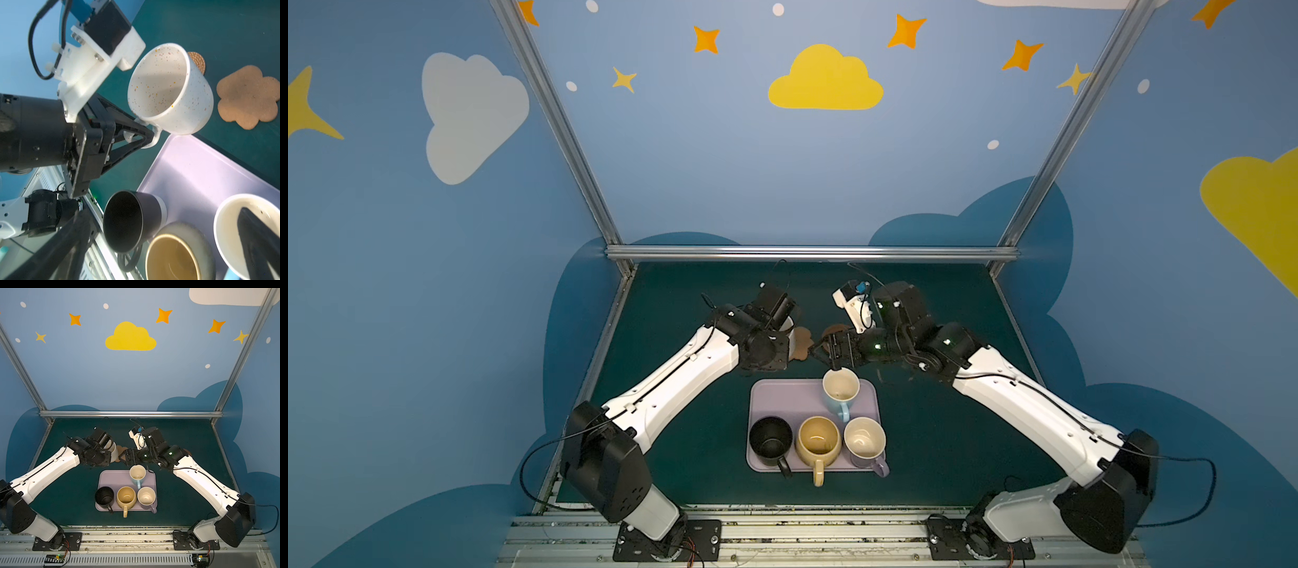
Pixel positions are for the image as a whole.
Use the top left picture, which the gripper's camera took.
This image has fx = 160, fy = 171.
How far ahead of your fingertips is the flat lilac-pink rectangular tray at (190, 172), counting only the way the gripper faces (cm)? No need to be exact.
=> Around 20 centimetres to go.
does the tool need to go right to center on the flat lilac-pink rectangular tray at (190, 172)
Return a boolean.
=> True
